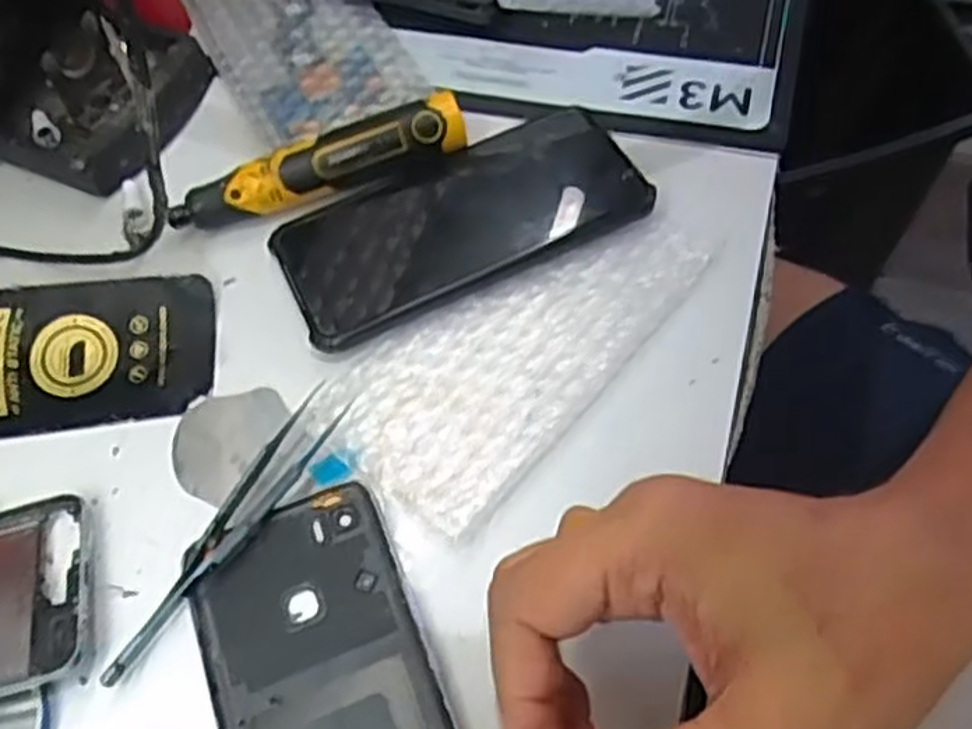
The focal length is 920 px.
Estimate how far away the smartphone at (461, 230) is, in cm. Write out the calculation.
Edges: (293, 295), (622, 149)
Real size across the line of sight ≈ 16.3 cm
Size in the image = sqrt((622 - 293)^2 + (295 - 149)^2) = 360 px
Depth = focal length * real size / size in the image = 920 * 16.3 / 360 = 41.7 cm
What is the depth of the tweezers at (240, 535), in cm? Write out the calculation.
Edges: (353, 399), (105, 687)
Real size across the line of sight ≈ 14.7 cm
Size in the image = sqrt((353 - 105)^2 + (687 - 399)^2) = 380 px
Depth = focal length * real size / size in the image = 920 * 14.7 / 380 = 35.6 cm
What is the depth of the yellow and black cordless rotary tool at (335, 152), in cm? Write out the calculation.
Edges: (168, 220), (462, 115)
Real size across the line of sight ≈ 14.7 cm
Size in the image = sqrt((462 - 168)^2 + (220 - 115)^2) = 312 px
Depth = focal length * real size / size in the image = 920 * 14.7 / 312 = 43.3 cm
